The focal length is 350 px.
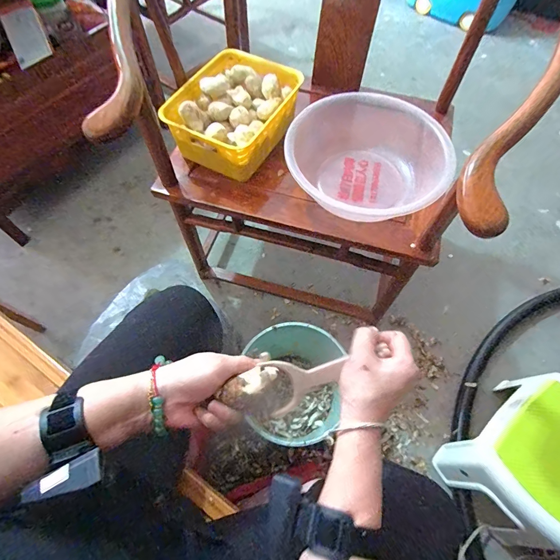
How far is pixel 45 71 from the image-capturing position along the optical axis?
2.929 feet

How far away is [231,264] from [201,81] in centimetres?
51.8

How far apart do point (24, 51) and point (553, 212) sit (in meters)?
1.600

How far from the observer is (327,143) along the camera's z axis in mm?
718

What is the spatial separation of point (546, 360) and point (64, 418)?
112.6cm

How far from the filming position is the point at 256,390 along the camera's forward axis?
1.212ft

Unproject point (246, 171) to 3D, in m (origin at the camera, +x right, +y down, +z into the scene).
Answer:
(-0.066, -0.214, 0.687)

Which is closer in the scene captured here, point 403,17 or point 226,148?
point 226,148

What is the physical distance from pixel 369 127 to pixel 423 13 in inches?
52.64

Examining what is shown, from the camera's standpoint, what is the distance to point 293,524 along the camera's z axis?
315 millimetres

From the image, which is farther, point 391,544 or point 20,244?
point 20,244

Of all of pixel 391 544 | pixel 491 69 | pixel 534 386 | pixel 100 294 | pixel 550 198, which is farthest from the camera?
pixel 491 69

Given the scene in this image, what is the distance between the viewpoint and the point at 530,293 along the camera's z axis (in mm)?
1011

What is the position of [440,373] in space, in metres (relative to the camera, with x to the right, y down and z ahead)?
(0.426, 0.249, 0.925)

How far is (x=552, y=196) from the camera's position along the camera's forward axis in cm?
118.8

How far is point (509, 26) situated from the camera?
156.5cm

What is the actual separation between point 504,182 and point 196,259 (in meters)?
1.068

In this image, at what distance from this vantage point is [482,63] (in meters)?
1.490

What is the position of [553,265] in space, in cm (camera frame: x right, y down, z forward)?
(83.6, -4.4, 106.5)

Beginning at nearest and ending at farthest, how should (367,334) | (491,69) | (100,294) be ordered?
(367,334) → (100,294) → (491,69)

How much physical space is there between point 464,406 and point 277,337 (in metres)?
0.529

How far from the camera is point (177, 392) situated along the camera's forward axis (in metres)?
0.346

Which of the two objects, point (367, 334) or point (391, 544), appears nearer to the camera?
point (367, 334)
